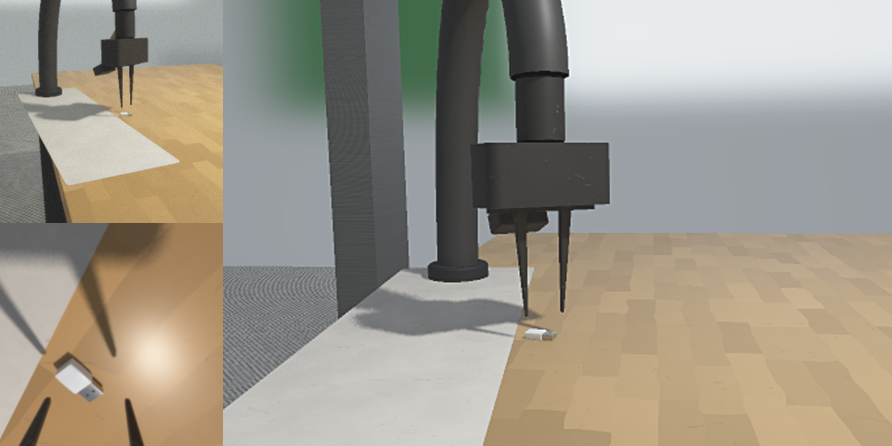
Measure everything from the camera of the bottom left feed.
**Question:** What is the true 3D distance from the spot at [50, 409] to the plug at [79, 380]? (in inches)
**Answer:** 1.6

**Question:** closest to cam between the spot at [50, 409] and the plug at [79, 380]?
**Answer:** plug at [79, 380]

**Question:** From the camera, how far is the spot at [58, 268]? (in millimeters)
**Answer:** 95

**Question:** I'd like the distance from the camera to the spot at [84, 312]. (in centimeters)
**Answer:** 10.6

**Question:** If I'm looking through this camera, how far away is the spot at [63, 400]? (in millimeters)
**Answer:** 134

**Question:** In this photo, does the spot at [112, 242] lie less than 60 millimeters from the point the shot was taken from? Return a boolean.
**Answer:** False

